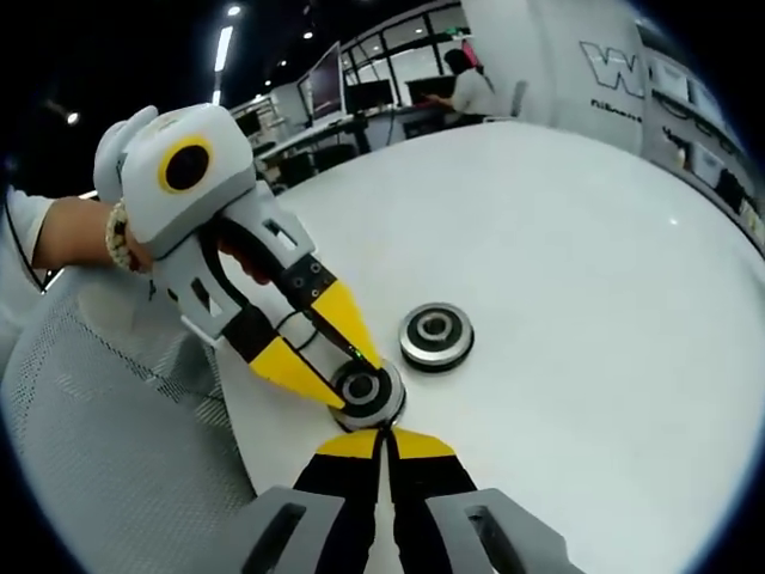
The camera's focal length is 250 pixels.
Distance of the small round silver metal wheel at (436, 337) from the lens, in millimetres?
132
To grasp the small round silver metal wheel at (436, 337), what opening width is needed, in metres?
0.04
